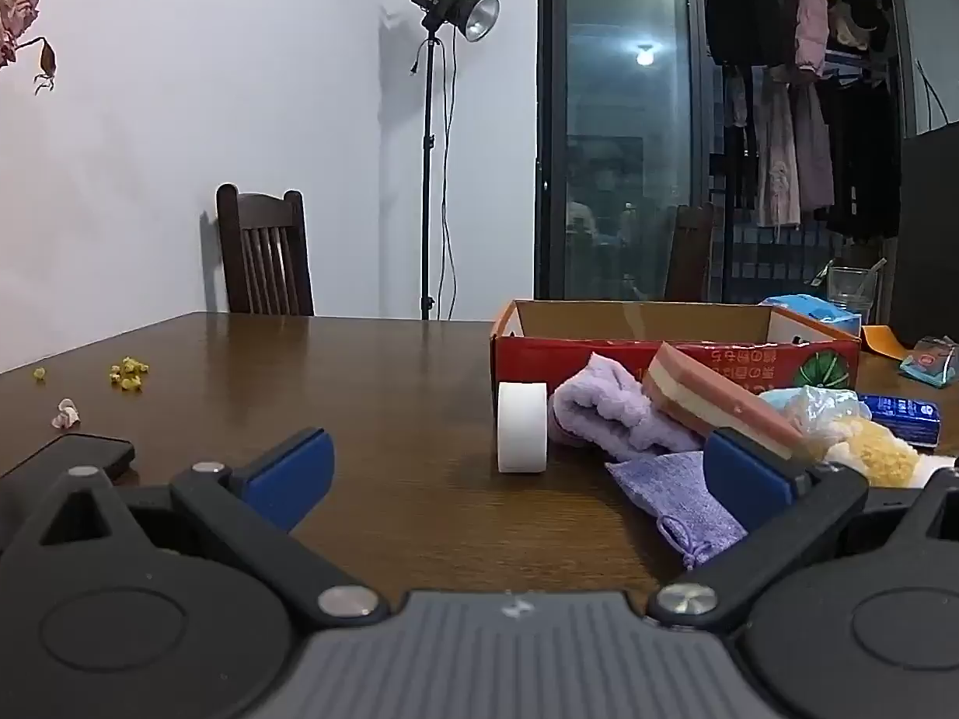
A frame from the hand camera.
Which side of centre would the red cardboard box at (762, 348) appear on in a copy of this photo wrongly mirrored left-to-right twice, left or right? right
To have a horizontal scan of the image reach the black phone before the white roll, should it begin at the right or left edge? left
Is a small leftward camera yaw a good way to centre the black phone? yes
